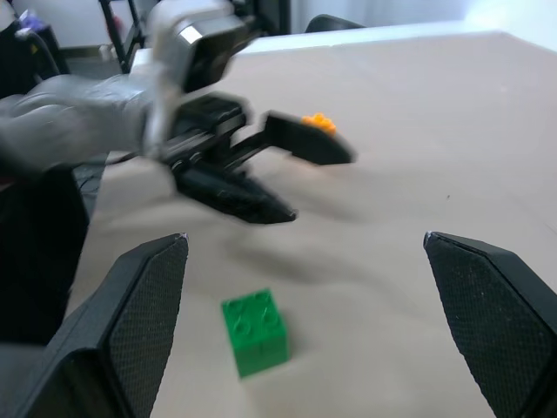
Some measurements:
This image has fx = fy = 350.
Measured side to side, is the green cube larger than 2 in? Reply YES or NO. NO.
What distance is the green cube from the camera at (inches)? 7
